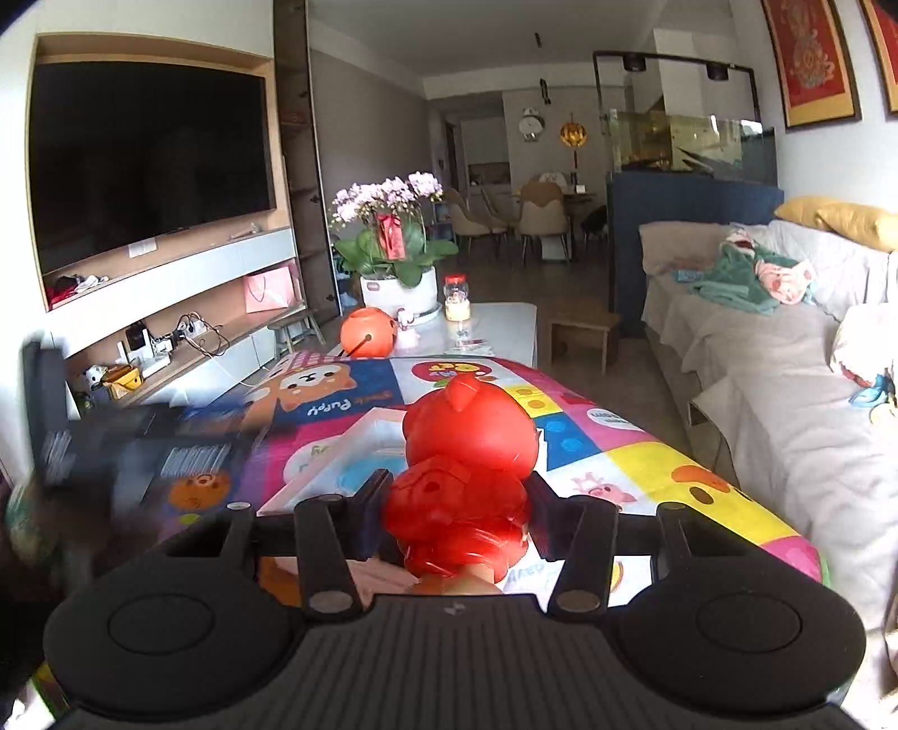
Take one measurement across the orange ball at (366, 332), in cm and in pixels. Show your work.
True span ≈ 15.1 cm
Endpoints: (339, 332), (396, 332)
Apparent span = 396 - 339 = 57 px
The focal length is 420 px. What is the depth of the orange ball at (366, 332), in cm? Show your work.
Distance = focal length × true span / apparent span = 420 × 15.1 / 57 = 111.3 cm
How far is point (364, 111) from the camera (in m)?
3.386
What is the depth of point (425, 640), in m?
0.048
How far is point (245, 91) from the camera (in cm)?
188.4
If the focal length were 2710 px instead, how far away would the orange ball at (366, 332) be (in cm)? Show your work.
Distance = focal length × true span / apparent span = 2710 × 15.1 / 57 = 717.9 cm
